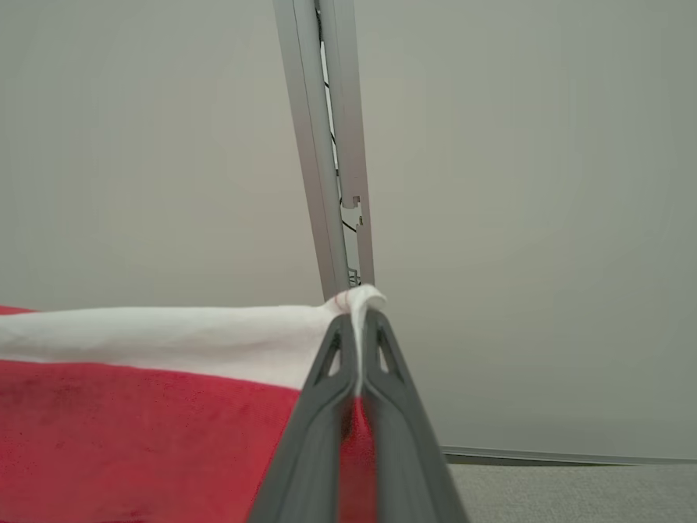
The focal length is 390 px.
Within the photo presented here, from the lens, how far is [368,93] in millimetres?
404

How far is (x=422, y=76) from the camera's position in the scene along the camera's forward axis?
389 millimetres

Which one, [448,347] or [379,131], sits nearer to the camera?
[379,131]

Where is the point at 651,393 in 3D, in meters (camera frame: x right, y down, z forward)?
(0.401, 0.174, 0.486)

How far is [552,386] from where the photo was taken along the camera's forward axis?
1.689 ft

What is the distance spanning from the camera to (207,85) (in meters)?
0.424

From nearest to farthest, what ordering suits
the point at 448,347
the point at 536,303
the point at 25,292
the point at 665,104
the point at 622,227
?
1. the point at 665,104
2. the point at 622,227
3. the point at 536,303
4. the point at 448,347
5. the point at 25,292

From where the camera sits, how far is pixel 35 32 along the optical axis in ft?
1.408

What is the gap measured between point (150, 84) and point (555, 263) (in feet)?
1.625

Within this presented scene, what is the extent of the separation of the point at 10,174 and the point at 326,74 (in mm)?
452

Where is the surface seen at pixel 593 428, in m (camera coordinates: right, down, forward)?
(0.353, 0.240, 0.530)

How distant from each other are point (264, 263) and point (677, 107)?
46.6 cm

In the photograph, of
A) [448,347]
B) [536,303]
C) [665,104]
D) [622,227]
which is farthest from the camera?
[448,347]

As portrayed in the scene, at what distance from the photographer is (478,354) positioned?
51.9cm

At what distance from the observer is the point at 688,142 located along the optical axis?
36.1 cm

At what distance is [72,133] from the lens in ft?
1.561

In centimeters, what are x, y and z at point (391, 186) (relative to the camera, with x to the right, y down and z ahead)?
(4.8, -8.5, 44.1)

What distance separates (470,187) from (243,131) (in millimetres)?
258

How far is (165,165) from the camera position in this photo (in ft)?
1.549

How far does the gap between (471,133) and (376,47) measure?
0.126 meters

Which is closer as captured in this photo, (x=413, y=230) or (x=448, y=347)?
(x=413, y=230)

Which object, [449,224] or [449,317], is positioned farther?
[449,317]

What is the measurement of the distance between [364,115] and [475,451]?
522 millimetres
